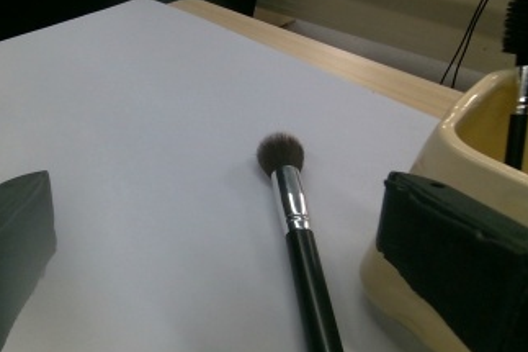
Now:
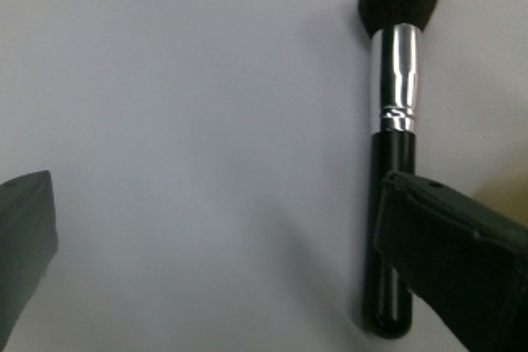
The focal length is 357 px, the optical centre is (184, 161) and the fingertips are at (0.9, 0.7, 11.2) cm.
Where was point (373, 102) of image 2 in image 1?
[280, 214]
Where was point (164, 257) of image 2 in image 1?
out of view
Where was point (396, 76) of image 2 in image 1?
[291, 195]
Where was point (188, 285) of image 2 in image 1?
out of view
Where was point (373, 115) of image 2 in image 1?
[282, 222]
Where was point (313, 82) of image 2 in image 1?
[237, 208]
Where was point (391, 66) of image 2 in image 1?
[286, 190]
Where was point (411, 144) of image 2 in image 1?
[311, 238]
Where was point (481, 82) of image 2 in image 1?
[345, 200]
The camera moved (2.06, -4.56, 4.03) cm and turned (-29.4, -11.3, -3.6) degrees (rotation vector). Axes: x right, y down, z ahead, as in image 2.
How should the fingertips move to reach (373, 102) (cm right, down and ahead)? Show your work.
Match in image 1: (280, 214)
Lens distortion: small
With the camera's turn undone = (280, 214) rotated by (29.4, 11.3, 3.6) degrees = (373, 30)
Shift in y = 30 - 102 = -72 px
Pixels from centre = 30 - 161 = -131 px
Depth = (focal length * move down - pixels from centre * move ahead) / shift = (357 * (-4.56) - (-131) * 4.03) / (-72) = (-1627.92 - (-527.93)) / (-72) = -1099.99 / (-72) = 15.3 cm
Right of the camera = (x - centre x) * depth / focal length = (373 - 184) * 15.3 / 357 = 8.1 cm
Down from the camera = (y - centre y) * depth / focal length = (102 - 161) * 15.3 / 357 = -2.5 cm
Offset = (right, down, depth) - fingertips = (8.1, -2.5, 15.3) - (0.9, 0.7, 11.2) = (7.2, -3.2, 4.1) cm
If I closed now, would that point be between the fingertips? no
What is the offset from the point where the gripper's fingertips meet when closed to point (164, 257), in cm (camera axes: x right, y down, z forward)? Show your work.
Match in image 1: out of view, so can't triangulate
Depth by eye ~ 15.9 cm
Right of the camera = (x - centre x) * depth / focal length = (164 - 184) * 15.9 / 357 = -0.9 cm
Down from the camera = (y - centre y) * depth / focal length = (257 - 161) * 15.9 / 357 = 4.3 cm
Offset = (right, down, depth) - fingertips = (-0.9, 4.3, 15.9) - (0.9, 0.7, 11.2) = (-1.8, 3.6, 4.7) cm
If I closed now, would that point be between the fingertips? no
